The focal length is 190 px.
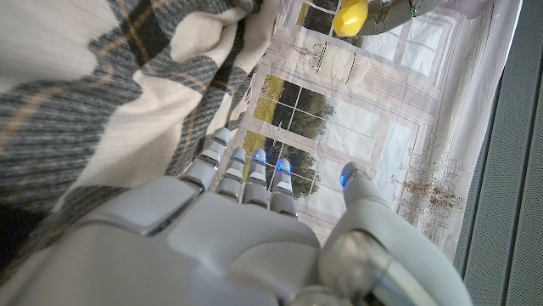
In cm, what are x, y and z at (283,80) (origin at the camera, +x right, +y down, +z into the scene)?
(2.9, -24.7, 63.8)

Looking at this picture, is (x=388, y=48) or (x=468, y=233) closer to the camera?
(x=388, y=48)

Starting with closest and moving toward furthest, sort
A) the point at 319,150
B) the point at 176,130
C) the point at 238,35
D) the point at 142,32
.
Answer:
the point at 142,32 < the point at 176,130 < the point at 238,35 < the point at 319,150

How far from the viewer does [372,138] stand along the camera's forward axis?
0.639m

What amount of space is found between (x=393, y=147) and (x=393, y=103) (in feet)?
0.464

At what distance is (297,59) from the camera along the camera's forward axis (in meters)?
0.646

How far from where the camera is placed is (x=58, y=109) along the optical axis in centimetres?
9.8

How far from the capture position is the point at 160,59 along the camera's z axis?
178 millimetres

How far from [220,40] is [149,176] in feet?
0.566

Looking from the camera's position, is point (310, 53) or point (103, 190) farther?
point (310, 53)

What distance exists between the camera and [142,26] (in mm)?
145

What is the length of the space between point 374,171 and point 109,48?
682mm

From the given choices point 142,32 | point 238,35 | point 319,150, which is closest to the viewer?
point 142,32

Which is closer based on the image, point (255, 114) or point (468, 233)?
point (255, 114)

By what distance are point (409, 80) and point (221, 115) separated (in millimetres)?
655

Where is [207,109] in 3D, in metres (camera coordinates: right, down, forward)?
(-0.083, -0.056, 0.230)

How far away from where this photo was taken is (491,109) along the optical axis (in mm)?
686

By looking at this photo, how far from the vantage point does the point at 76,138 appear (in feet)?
0.339

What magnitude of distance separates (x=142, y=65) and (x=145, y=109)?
1.41 inches

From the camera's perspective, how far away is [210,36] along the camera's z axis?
0.229 m

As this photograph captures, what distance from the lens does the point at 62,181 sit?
0.318 ft

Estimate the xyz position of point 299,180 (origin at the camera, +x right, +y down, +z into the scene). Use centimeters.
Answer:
(8.0, 6.4, 61.5)

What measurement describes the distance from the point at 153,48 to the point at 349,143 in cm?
58.9
